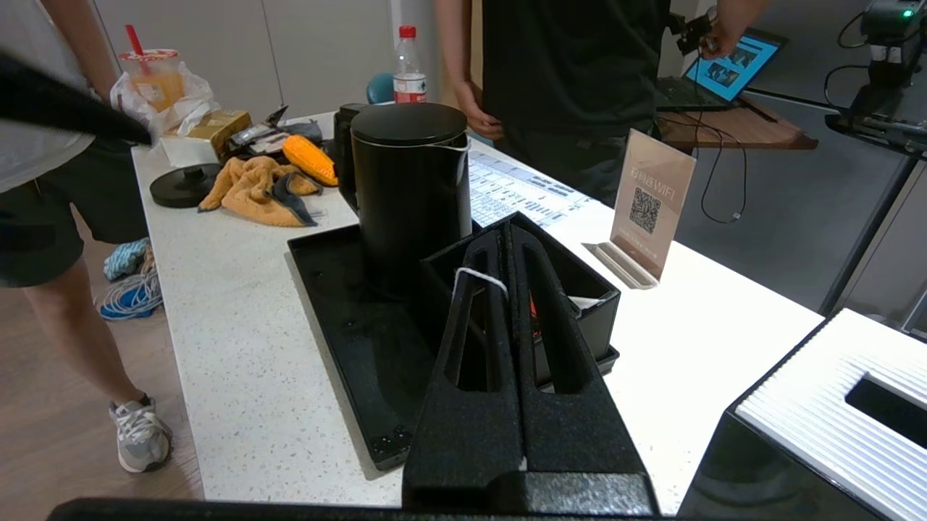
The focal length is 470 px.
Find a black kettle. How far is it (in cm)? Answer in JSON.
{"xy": [400, 165], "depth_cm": 44.6}
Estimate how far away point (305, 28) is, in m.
1.780
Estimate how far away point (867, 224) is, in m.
1.217
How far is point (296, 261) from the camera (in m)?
0.598
